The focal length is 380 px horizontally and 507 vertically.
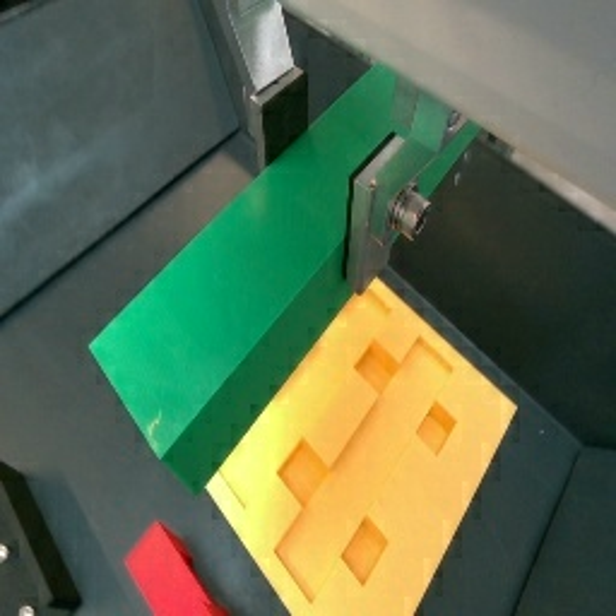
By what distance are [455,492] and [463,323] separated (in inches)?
6.39

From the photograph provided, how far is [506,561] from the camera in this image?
336 millimetres

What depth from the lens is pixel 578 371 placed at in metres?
0.34

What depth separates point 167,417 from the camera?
0.318ft

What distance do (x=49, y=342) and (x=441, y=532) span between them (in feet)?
1.41

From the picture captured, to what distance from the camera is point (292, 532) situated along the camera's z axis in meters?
0.30

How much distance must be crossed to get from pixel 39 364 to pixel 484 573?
0.48 m

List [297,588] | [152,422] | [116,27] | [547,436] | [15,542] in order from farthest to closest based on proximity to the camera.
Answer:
[116,27]
[547,436]
[15,542]
[297,588]
[152,422]

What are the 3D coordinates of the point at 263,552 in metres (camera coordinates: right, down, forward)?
(-0.029, 0.142, 0.288)

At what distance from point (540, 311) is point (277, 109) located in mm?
319

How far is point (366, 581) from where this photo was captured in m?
0.30

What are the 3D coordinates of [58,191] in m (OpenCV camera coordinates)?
(-0.299, -0.108, 0.459)

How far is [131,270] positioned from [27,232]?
0.12 metres

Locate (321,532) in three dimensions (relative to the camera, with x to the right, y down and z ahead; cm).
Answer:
(1.6, 13.7, 30.3)

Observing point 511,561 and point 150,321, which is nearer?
point 150,321

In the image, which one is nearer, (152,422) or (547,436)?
(152,422)

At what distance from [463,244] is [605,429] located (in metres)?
0.19

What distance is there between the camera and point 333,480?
12.64 inches

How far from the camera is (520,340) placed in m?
0.38

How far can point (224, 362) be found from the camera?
104 millimetres

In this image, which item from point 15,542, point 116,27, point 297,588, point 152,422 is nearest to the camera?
point 152,422

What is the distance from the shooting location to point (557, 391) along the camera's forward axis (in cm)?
37.2

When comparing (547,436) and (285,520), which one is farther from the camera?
(547,436)
